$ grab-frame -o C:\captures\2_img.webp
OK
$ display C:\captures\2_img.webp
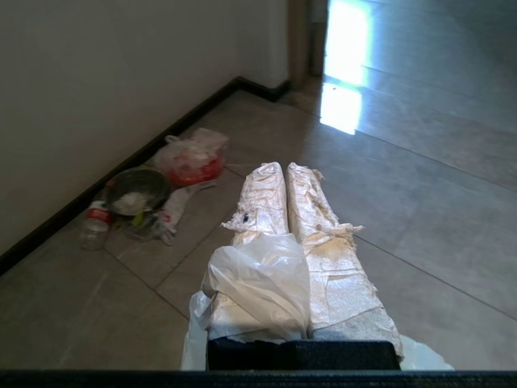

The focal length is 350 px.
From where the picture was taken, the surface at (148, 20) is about 94.1 centimeters away.
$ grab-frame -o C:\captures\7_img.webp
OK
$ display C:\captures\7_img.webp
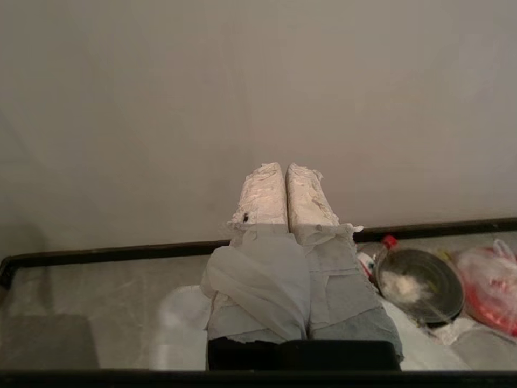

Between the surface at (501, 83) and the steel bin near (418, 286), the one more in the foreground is the surface at (501, 83).
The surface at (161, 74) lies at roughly 51.6 centimeters from the camera.
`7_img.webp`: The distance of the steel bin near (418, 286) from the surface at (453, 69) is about 42.7 centimeters.
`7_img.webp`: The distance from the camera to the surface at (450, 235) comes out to 87.8 centimeters.
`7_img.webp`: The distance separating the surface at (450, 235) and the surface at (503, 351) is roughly 27.8 centimeters.
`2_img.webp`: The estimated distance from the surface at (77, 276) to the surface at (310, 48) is 109.9 centimeters.
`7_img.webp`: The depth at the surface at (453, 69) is 54.0 centimeters.
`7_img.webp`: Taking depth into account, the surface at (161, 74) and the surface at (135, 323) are 55.8 centimeters apart.
